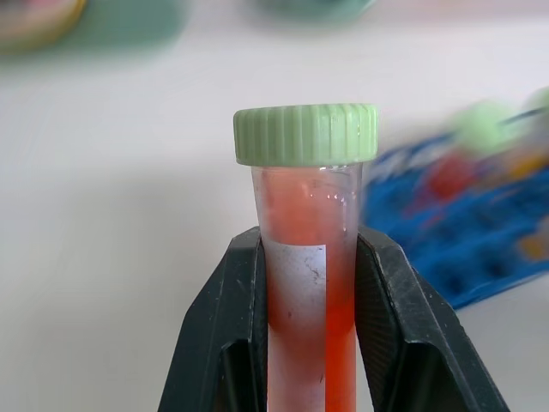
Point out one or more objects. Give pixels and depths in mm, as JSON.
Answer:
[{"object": "red test tube", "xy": [306, 292], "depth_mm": 78}]

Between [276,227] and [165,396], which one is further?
[276,227]

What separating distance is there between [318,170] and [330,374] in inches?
2.06

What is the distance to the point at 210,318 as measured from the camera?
0.207ft

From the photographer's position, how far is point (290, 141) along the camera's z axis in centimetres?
6.8

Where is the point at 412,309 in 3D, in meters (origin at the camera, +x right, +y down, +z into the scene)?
(0.025, 0.019, 0.062)

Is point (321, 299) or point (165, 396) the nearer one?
point (165, 396)

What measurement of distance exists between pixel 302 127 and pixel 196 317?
4.2 centimetres

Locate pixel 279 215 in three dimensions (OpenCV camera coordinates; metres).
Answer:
(0.001, 0.002, 0.076)

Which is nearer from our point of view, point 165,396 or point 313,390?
point 165,396

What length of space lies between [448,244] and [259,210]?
20.7 cm

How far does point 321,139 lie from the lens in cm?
6.8

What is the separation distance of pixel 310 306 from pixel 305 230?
0.061 feet

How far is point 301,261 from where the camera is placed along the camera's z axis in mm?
76

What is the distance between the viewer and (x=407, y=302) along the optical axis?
6.3 centimetres

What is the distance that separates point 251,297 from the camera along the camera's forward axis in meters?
0.07

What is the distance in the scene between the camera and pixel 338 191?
7.3 centimetres

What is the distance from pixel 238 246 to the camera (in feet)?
0.27
